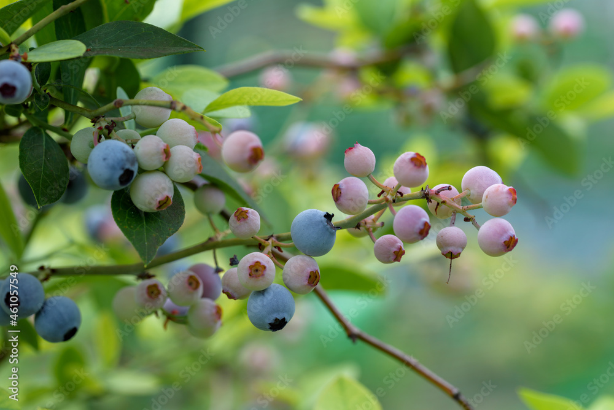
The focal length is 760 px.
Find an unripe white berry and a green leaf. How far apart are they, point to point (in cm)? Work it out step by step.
Unripe white berry: at (151, 191), depth ≈ 22.7 cm
Green leaf: at (134, 40), depth ≈ 23.6 cm
Difference across the image ≈ 4.7 cm
Depth difference = 23.6 - 22.7 = 0.9 cm
Total distance = sqrt(difference across the image^2 + depth difference^2) = sqrt(4.7^2 + 0.9^2) = 4.8 cm
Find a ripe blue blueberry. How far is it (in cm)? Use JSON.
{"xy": [112, 165], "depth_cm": 22.0}
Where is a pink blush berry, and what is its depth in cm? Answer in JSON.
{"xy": [411, 224], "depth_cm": 23.1}
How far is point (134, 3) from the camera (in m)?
0.274
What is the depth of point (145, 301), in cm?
26.3
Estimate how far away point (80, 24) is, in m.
0.263
